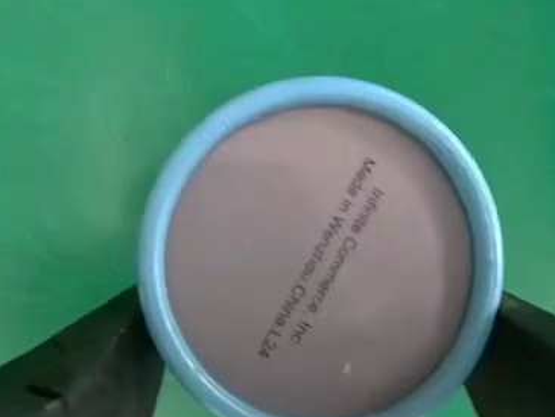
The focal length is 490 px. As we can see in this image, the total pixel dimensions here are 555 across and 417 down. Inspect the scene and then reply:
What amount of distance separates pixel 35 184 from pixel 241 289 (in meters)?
0.074

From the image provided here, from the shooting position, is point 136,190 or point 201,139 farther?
point 136,190

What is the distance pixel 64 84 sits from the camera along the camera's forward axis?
132 mm

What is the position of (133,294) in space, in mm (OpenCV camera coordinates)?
(-28, 16, 96)

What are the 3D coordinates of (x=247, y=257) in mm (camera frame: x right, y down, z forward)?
(-5, 9, 87)

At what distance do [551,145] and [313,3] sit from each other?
0.287 feet

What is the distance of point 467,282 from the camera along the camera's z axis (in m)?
0.089

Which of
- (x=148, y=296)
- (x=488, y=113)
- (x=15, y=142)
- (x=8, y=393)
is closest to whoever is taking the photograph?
(x=8, y=393)

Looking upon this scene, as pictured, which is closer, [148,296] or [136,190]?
[148,296]

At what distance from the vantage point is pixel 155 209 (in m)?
0.084

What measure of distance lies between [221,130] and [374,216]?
0.100 feet

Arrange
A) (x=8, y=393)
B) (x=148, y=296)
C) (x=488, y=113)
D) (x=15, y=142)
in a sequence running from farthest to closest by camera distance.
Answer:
(x=488, y=113) > (x=15, y=142) > (x=148, y=296) > (x=8, y=393)

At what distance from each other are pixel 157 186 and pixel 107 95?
6.1cm

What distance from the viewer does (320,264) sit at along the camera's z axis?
8.8 centimetres

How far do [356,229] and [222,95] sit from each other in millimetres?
69

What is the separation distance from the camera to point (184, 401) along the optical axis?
13.6cm

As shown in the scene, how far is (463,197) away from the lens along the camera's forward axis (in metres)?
0.089

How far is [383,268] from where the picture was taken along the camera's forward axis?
0.290ft

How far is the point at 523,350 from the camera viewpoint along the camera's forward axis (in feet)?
0.263

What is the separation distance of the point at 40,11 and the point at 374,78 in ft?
0.304

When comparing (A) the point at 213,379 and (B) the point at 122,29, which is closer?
(A) the point at 213,379

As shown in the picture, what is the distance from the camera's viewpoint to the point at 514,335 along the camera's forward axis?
82 millimetres

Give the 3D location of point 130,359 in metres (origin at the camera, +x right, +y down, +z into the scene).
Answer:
(-0.024, 0.025, 0.082)
